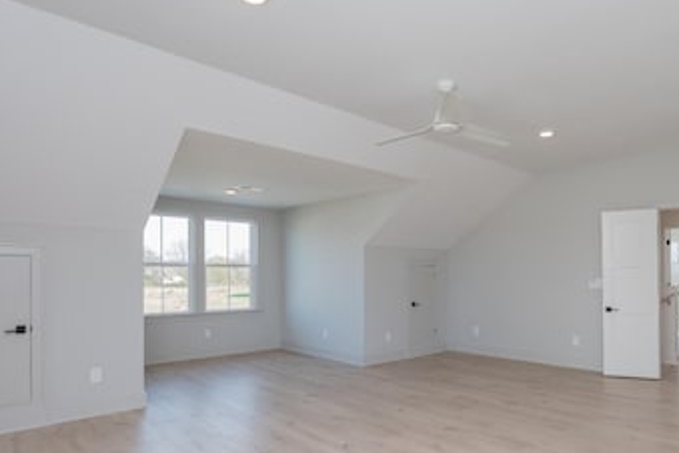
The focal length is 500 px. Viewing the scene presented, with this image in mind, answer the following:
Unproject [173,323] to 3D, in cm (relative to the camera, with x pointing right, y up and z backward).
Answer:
(-244, -149, -767)

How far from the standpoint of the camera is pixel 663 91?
3986 millimetres

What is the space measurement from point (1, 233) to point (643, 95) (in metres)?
5.45

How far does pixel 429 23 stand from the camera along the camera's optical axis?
3.11 m

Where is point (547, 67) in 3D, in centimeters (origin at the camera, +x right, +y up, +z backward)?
(152, 113, -363)

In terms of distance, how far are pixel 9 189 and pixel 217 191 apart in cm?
316

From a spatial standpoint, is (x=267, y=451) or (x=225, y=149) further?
(x=225, y=149)

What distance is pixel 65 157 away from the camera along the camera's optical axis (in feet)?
13.4

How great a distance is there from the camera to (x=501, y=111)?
15.0 feet

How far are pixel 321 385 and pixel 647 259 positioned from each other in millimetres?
4232

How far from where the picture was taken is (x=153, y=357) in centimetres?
744

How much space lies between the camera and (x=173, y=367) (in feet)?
23.6

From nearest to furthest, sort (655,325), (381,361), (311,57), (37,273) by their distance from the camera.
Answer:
(311,57)
(37,273)
(655,325)
(381,361)

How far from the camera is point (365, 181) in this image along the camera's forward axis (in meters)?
6.35

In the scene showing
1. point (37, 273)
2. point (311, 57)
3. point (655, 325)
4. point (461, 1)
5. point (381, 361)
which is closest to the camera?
point (461, 1)

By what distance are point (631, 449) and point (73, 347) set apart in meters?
4.74

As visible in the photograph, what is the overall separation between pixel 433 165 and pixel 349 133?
148 cm

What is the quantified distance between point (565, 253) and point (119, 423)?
18.9 feet

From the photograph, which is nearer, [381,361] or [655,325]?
[655,325]

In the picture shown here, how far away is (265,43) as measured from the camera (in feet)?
11.3

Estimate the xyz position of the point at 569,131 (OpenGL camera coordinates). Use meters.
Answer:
(2.39, 0.96, -5.09)

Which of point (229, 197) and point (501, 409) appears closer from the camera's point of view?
point (501, 409)

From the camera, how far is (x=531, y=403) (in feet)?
15.6
